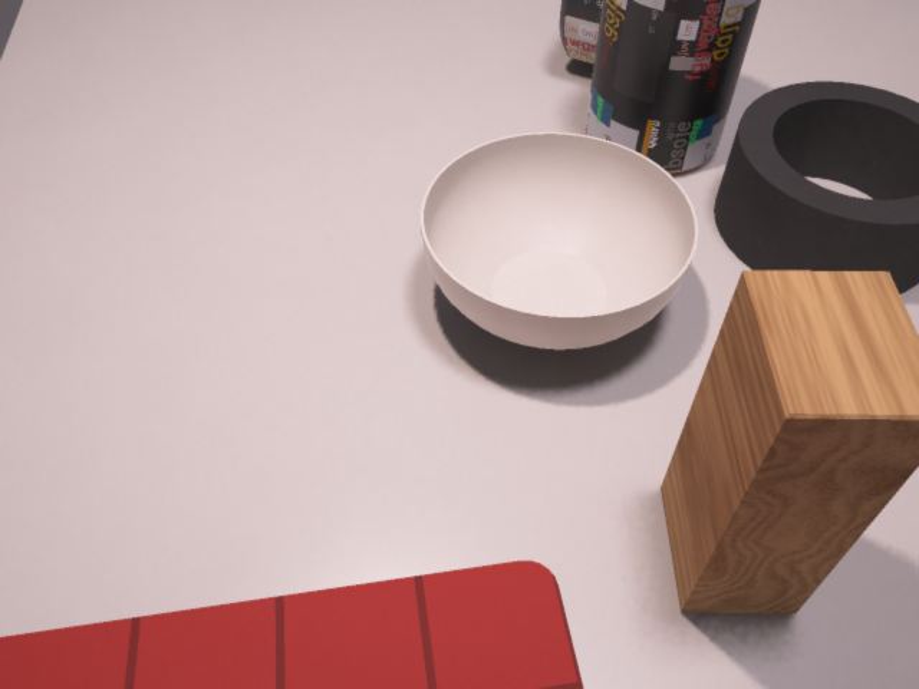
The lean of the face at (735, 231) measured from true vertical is 0 degrees.
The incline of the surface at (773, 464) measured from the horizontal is 90 degrees.
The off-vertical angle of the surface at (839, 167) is 0 degrees.
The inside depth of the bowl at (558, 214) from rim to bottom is 5 cm.
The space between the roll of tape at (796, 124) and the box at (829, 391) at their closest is 11 cm.
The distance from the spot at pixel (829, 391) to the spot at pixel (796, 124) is 26 cm.
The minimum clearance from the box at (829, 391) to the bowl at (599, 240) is 5 cm.
